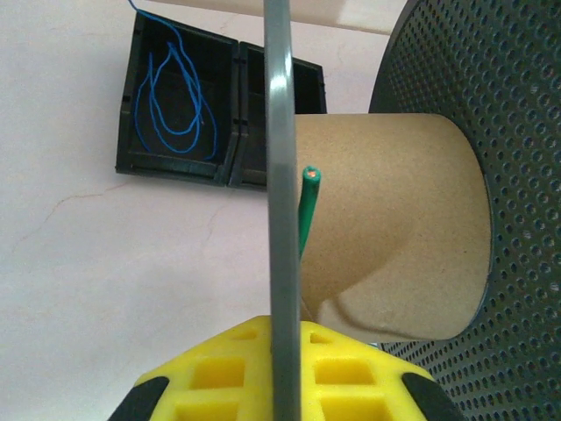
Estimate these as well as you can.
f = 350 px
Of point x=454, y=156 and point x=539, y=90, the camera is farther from point x=454, y=156.
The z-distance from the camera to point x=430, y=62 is 13.2 cm.
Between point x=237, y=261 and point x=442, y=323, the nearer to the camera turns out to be point x=442, y=323.
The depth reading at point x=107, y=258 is 35.5 cm.
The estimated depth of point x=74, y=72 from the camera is 40.8 cm.
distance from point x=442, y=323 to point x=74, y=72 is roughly 46.8 cm
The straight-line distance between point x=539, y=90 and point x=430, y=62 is 5.5 cm.
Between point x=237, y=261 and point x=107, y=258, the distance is 14.0 cm.
